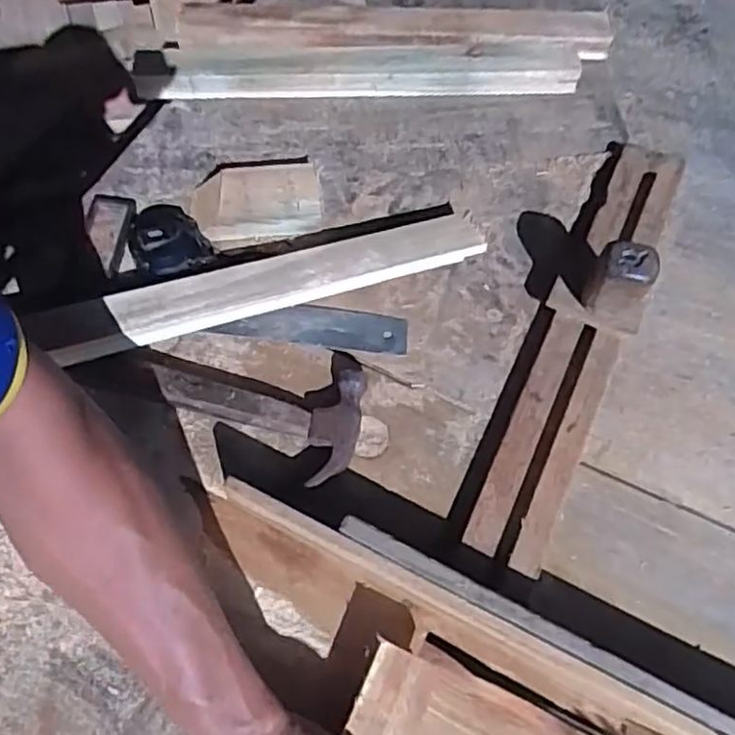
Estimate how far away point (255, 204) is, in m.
0.581
